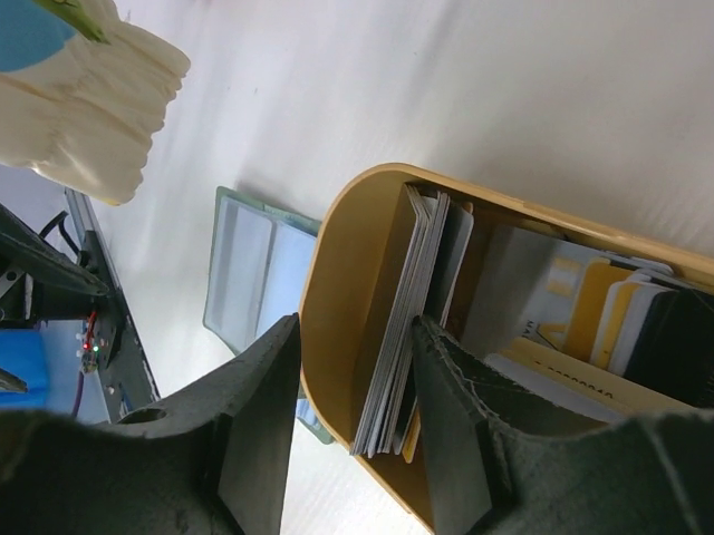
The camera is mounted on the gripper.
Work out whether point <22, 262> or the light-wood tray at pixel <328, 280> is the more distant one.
point <22, 262>
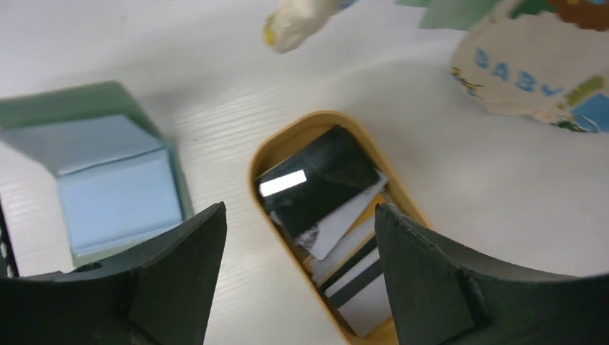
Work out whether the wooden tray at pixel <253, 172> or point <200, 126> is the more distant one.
point <200, 126>
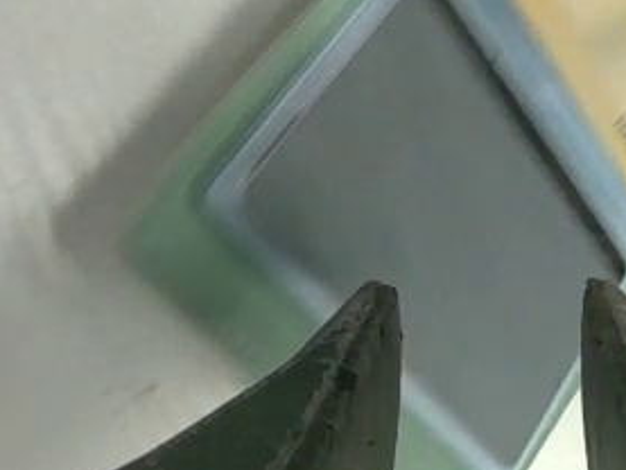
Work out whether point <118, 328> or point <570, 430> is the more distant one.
point <570, 430>
